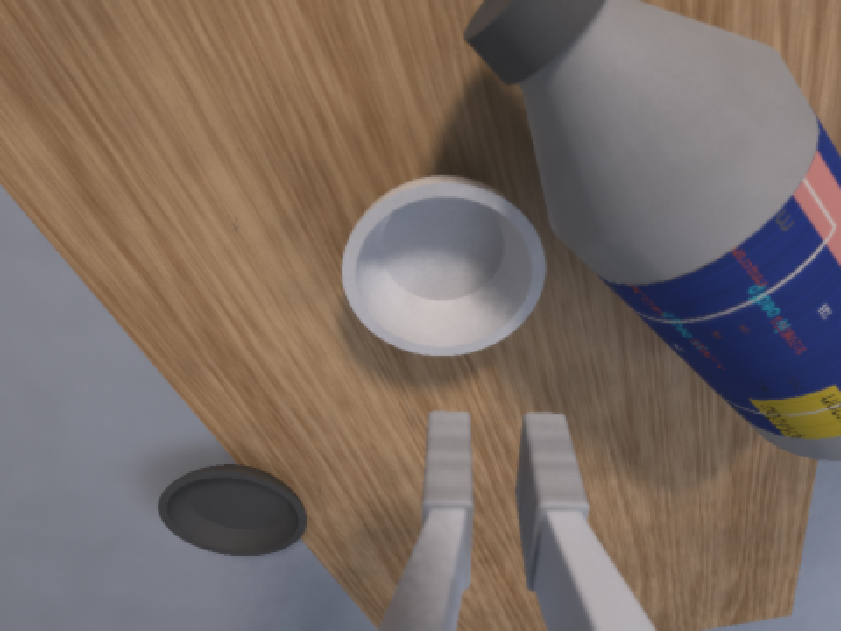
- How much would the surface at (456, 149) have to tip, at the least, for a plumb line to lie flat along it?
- ~90 deg
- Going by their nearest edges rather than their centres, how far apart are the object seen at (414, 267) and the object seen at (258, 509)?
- ~10.2 cm
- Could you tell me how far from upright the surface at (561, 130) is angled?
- ~40 deg
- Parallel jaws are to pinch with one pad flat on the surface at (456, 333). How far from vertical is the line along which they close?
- ~78 deg
